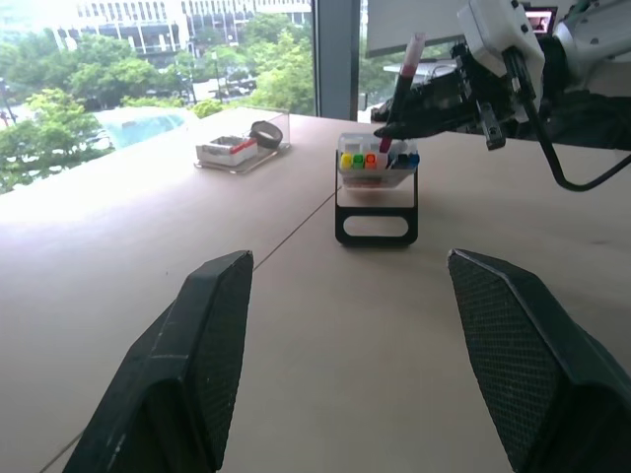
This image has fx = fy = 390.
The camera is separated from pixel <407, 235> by 35.8 centimetres.
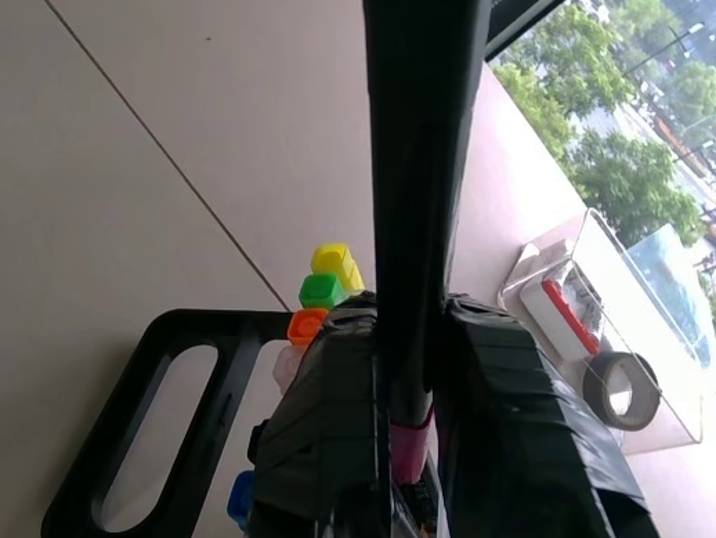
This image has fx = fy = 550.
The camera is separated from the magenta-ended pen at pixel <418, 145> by 6.0 centimetres.
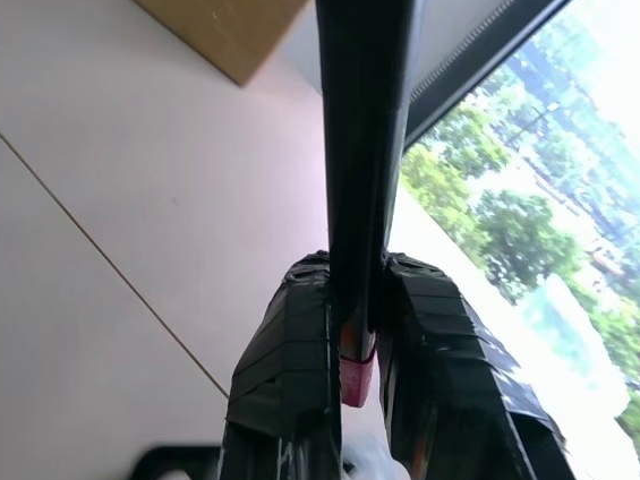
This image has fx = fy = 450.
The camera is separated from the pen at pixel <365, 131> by 6.1 centimetres.
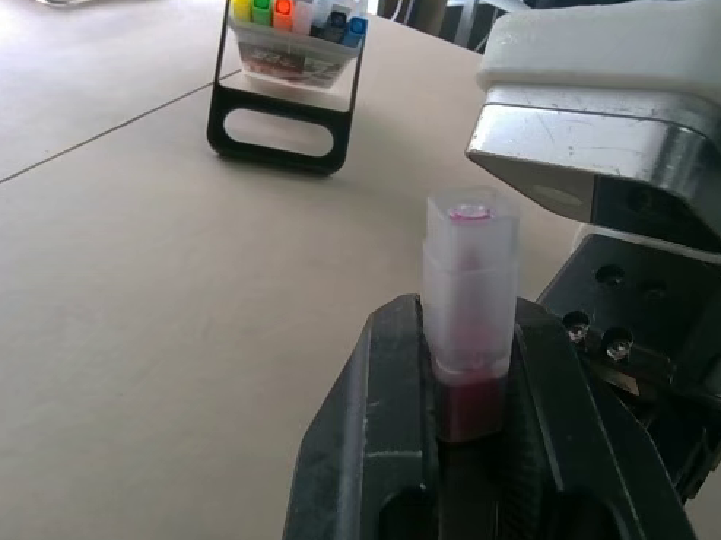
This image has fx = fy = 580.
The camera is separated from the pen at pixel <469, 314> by 6.7 centimetres.
